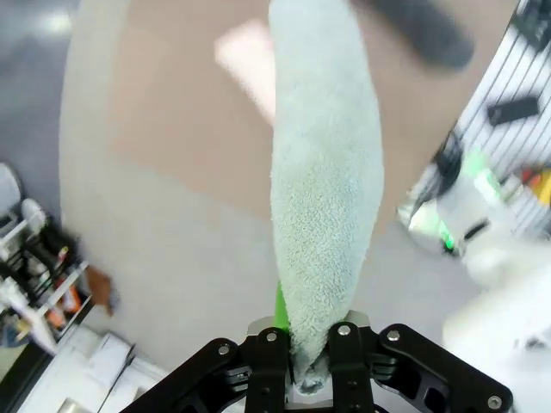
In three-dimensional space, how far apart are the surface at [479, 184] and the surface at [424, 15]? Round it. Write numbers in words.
thirty-nine centimetres

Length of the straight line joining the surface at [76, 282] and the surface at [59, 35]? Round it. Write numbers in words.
two hundred eighteen centimetres

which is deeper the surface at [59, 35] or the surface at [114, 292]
the surface at [114, 292]

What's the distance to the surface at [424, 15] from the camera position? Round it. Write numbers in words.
thirty centimetres

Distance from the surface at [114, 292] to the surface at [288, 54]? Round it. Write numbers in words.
two hundred eighty-two centimetres

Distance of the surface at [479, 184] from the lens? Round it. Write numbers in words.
fifty-four centimetres

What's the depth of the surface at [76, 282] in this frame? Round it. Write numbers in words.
two hundred fifty centimetres

